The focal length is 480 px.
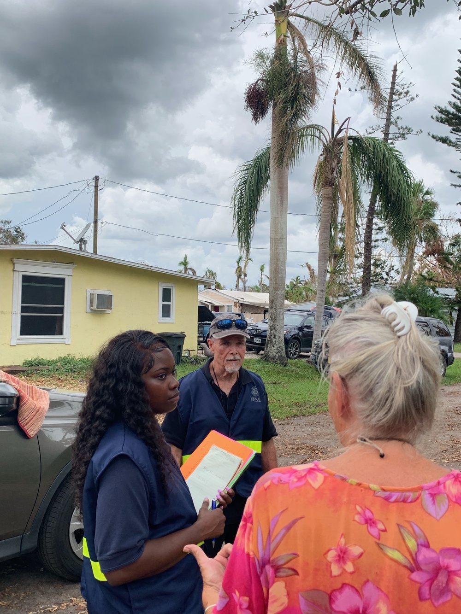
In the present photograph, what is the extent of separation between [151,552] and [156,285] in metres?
15.7

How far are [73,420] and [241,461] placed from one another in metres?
1.73

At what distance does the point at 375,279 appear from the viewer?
101ft

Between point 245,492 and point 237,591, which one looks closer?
point 237,591

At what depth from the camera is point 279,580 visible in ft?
3.52

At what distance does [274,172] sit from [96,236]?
14.3 metres

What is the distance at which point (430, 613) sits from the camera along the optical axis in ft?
3.35

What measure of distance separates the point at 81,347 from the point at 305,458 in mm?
9840

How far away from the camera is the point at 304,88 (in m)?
12.8

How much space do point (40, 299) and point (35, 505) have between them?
454 inches

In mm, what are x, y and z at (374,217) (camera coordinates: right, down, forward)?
(6748, -4224, 22500)

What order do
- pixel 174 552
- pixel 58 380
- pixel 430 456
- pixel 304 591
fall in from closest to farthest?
pixel 304 591 < pixel 174 552 < pixel 430 456 < pixel 58 380

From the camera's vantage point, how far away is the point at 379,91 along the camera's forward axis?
1262 cm

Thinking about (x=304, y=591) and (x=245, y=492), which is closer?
(x=304, y=591)

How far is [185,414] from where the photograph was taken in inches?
116

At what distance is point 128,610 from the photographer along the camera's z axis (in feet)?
5.43

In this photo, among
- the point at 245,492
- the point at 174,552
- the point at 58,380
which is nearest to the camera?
the point at 174,552

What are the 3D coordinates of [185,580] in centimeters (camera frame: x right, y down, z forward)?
(-16, 99, 174)

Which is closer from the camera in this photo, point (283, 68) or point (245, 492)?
point (245, 492)

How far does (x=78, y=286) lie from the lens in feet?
48.3

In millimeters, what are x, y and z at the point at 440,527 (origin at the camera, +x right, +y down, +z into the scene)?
(461, 484, 1050)

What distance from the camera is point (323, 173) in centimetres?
1396

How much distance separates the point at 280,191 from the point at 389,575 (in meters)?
13.3
